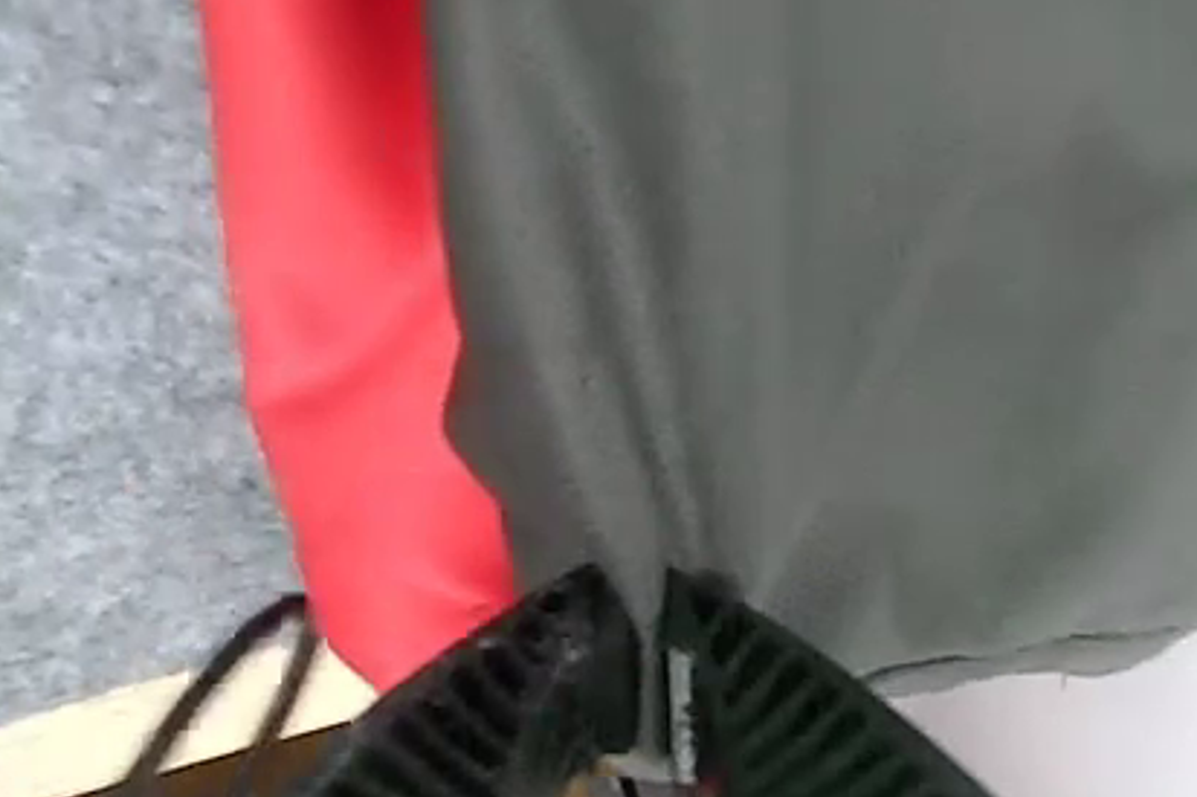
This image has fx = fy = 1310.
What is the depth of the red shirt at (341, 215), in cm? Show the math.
True size ≈ 2.6 cm
Edges: (221, 228), (437, 206)
Size in pixels = √((437 - 221)² + (228 - 206)²) = 217 px
Depth = focal length × true size / size in pixels = 1310 × 2.6 / 217 = 15.7 cm
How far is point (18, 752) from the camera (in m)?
0.171
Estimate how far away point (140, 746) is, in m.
0.178
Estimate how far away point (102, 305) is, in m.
0.156
